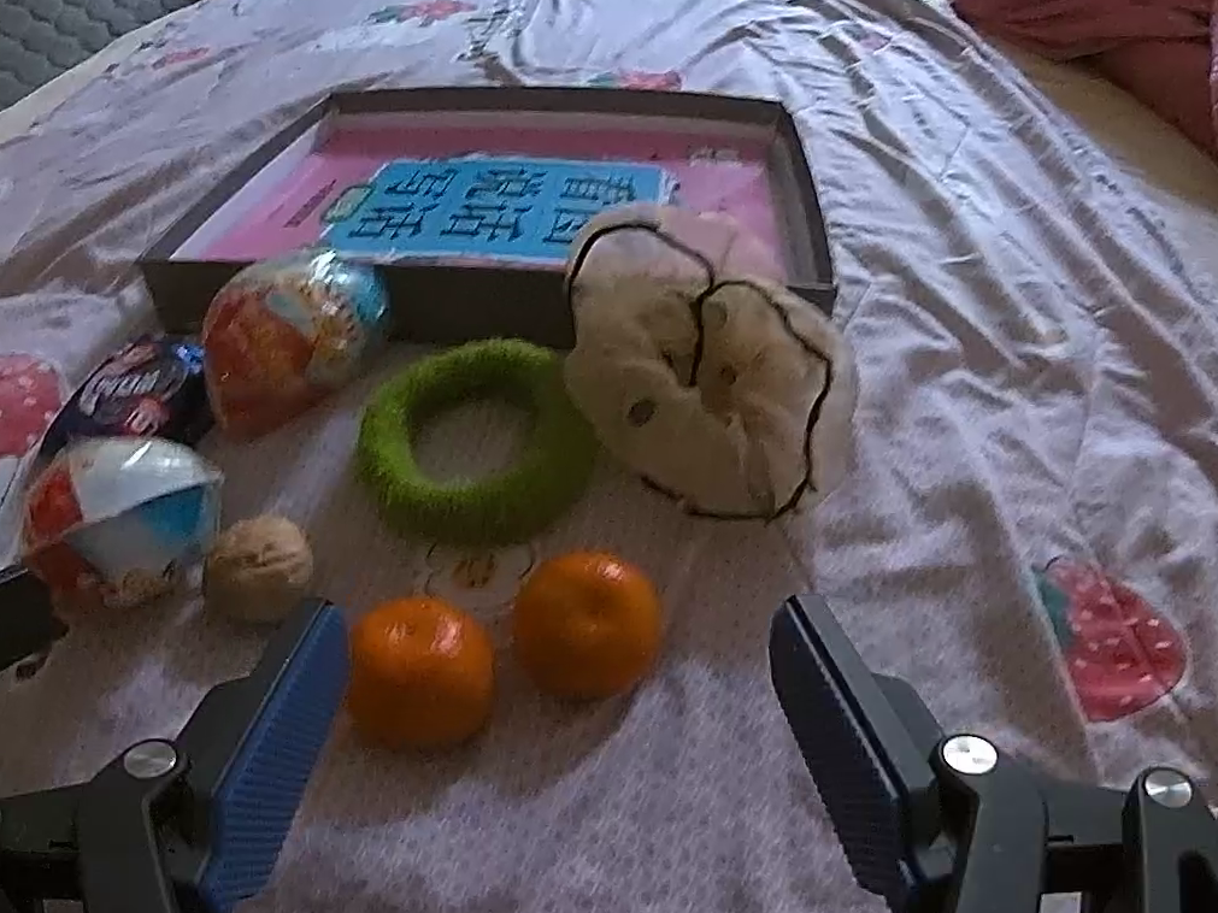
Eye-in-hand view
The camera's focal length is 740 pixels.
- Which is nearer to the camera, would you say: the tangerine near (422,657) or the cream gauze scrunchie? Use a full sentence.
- Checking the tangerine near (422,657) against the cream gauze scrunchie, the one with less depth is the tangerine.
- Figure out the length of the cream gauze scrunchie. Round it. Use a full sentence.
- At full length, the cream gauze scrunchie measures close to 0.11 meters.
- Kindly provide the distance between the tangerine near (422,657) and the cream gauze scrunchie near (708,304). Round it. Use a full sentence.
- The vector from the tangerine near (422,657) to the cream gauze scrunchie near (708,304) has a length of 0.14 meters.
